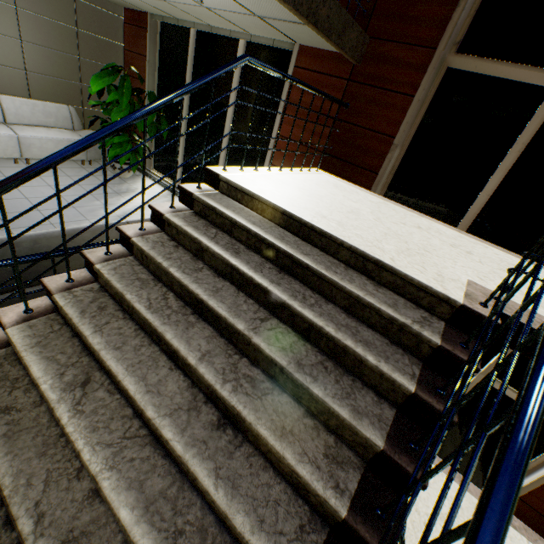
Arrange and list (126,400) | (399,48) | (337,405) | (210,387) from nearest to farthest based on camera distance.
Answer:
(337,405), (210,387), (126,400), (399,48)

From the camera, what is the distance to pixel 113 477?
4.51 ft

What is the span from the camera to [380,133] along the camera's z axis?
3.86 metres

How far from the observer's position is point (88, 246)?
2.41 meters

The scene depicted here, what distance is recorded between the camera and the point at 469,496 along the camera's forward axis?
168 inches

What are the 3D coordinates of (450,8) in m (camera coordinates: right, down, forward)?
(2.04, -2.99, 3.09)

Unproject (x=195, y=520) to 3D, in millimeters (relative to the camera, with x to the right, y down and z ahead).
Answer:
(-371, 1212, 1326)

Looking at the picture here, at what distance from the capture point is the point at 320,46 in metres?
3.84

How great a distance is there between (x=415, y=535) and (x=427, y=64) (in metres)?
6.09

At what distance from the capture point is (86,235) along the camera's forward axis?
2.46 metres

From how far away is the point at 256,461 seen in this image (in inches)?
57.2

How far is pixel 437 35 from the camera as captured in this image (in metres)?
3.22

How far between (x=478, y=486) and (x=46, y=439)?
20.6 ft

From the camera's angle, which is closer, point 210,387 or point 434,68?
point 210,387

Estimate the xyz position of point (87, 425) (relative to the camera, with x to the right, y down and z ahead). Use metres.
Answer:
(-1.04, 0.86, 1.53)

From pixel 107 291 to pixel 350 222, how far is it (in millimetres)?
2159

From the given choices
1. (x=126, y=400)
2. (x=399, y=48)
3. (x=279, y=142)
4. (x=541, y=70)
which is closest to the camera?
(x=126, y=400)

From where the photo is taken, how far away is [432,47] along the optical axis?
10.8ft

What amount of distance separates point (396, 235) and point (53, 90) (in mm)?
7850

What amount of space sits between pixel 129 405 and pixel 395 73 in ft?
15.2

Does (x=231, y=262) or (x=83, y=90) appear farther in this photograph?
(x=83, y=90)

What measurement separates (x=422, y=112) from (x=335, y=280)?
10.6ft

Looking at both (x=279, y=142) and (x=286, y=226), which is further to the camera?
(x=279, y=142)
